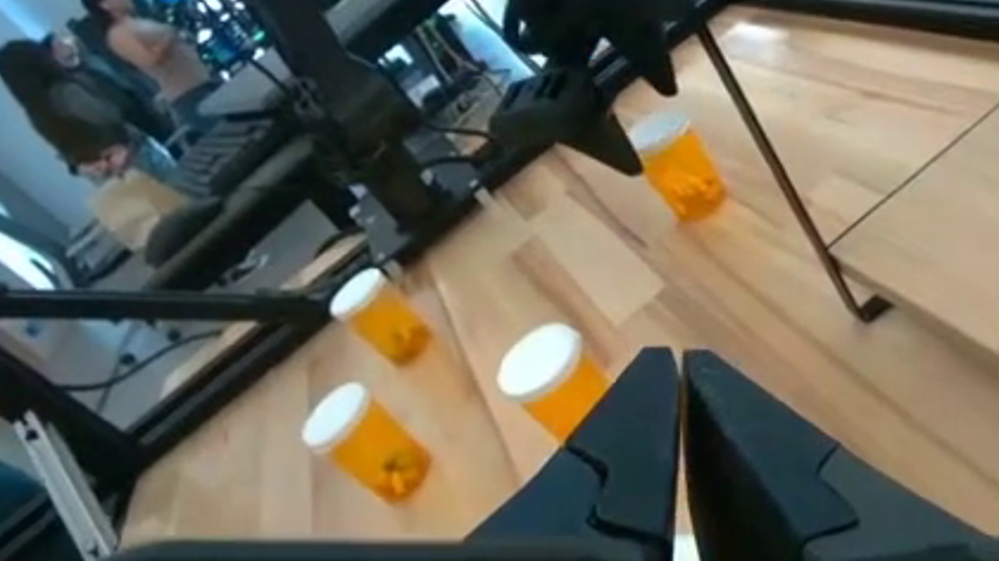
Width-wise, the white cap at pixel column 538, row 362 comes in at 4 centimetres.
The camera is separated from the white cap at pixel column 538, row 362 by 37 centimetres.
